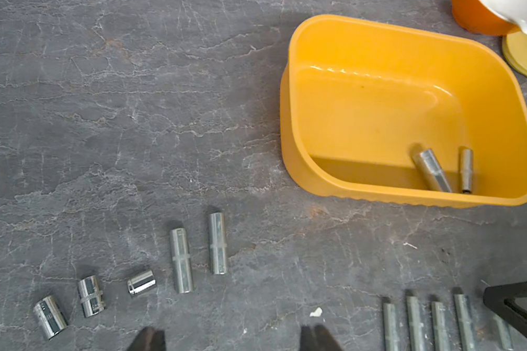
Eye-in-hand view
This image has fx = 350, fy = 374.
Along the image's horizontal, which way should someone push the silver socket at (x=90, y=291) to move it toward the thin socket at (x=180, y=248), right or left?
Right.

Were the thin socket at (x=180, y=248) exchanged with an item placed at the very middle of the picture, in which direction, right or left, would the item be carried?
Left.

